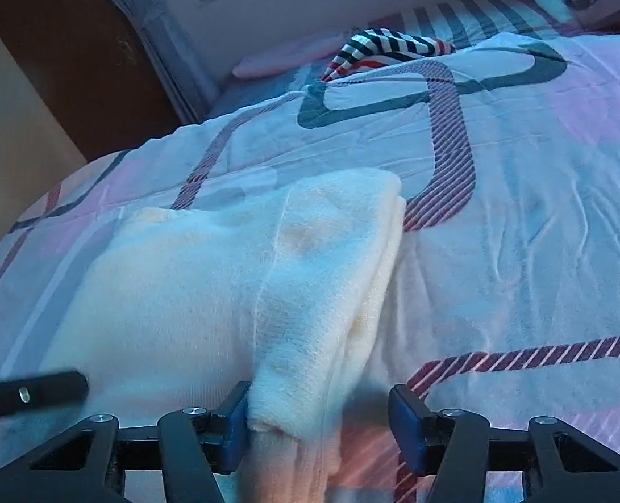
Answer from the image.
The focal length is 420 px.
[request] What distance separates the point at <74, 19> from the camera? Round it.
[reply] 168 cm
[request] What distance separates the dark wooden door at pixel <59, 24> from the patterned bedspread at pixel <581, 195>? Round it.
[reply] 242 cm
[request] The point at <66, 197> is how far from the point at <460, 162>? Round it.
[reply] 53 cm
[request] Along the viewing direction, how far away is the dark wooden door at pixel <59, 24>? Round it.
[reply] 170 cm
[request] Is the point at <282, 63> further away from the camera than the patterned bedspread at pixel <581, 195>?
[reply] Yes
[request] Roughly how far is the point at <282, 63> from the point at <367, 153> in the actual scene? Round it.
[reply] 140 cm
